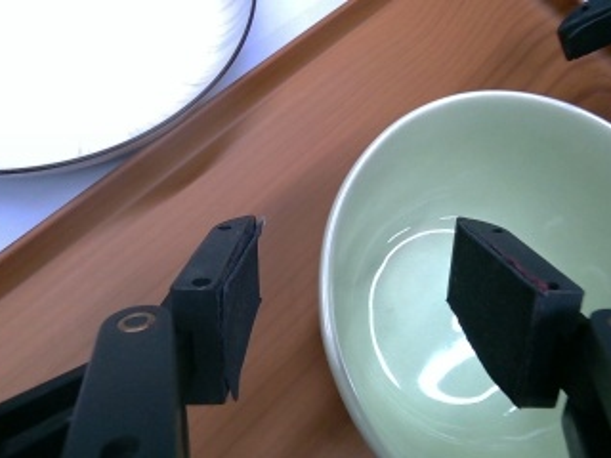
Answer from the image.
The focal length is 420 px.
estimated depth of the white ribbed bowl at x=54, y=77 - 0.172 m.
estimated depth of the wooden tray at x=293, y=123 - 0.185 m.
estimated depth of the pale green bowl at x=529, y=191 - 0.150 m.
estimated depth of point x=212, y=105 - 0.171 m.
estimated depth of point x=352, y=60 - 0.200 m.
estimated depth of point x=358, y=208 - 0.129 m.
